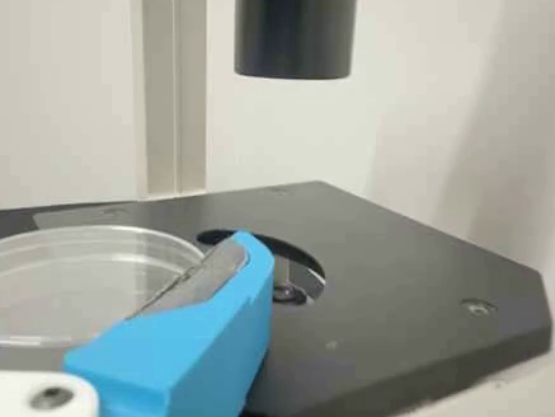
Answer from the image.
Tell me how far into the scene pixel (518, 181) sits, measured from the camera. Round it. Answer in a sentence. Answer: Relative to the camera, pixel (518, 181) sits at a depth of 33 cm.
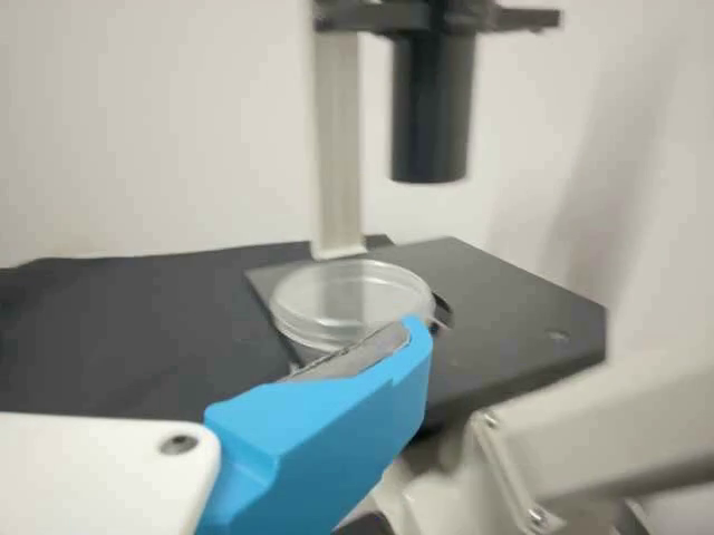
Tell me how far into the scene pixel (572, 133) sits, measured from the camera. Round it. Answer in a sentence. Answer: Relative to the camera, pixel (572, 133) sits at a depth of 38 cm.
